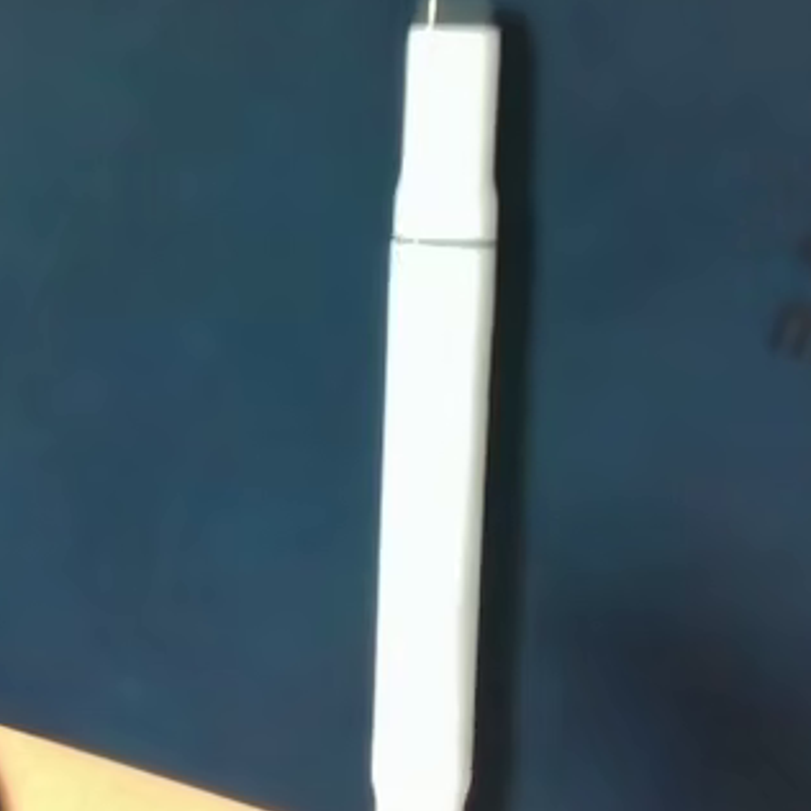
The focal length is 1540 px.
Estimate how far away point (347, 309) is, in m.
0.246
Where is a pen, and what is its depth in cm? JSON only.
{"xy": [440, 432], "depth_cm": 23.2}
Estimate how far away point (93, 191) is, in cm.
25.1
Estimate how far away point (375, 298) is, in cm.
24.5
